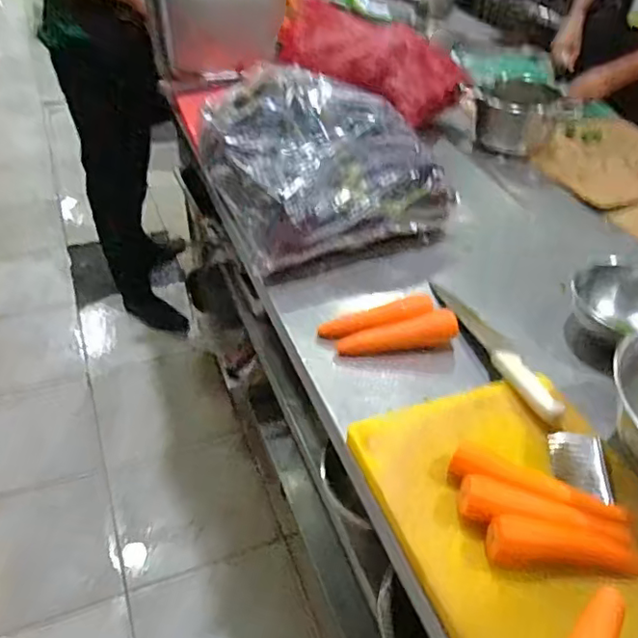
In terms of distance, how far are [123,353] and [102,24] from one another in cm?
106.5

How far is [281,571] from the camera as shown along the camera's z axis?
4.766 ft

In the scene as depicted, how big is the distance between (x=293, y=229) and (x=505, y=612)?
0.649 metres

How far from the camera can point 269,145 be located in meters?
1.079

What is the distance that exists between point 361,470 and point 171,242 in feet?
7.617

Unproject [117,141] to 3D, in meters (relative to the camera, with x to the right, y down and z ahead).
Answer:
(-0.687, -0.600, 2.131)

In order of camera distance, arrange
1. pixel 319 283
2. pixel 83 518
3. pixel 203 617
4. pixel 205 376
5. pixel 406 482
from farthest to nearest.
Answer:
pixel 205 376 > pixel 83 518 > pixel 203 617 > pixel 319 283 > pixel 406 482

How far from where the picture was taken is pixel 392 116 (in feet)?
3.635

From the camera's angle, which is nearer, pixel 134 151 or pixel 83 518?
pixel 83 518

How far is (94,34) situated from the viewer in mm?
1967

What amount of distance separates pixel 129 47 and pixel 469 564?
2025 mm

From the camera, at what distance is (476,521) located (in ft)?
1.952

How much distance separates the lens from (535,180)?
1.388 m

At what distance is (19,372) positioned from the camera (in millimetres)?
1837

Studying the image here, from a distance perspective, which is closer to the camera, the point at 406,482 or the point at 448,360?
the point at 406,482

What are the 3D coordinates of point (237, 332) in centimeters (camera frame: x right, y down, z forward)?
(-23.5, 4.3, 172.9)

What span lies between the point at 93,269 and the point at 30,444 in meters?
1.106

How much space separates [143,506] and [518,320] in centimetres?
114.7

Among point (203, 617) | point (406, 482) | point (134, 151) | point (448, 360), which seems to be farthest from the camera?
point (134, 151)

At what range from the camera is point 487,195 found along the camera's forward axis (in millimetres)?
1286

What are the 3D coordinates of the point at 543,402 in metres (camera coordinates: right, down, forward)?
(0.289, 0.108, 0.728)

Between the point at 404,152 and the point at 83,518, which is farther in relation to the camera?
the point at 83,518

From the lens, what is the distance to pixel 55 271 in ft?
7.525
